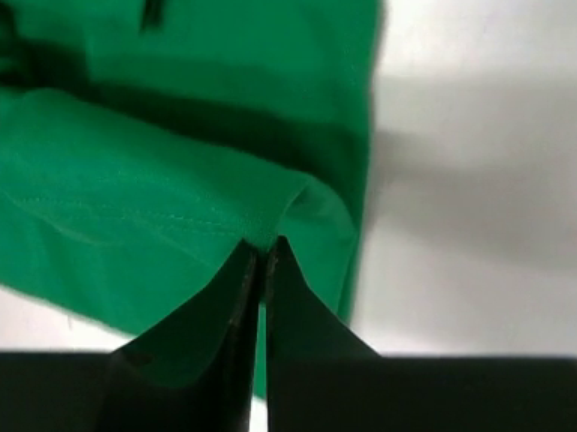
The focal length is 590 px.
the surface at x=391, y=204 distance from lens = 19.4cm.
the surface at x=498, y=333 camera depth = 20.5cm.
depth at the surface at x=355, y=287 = 22.2cm.
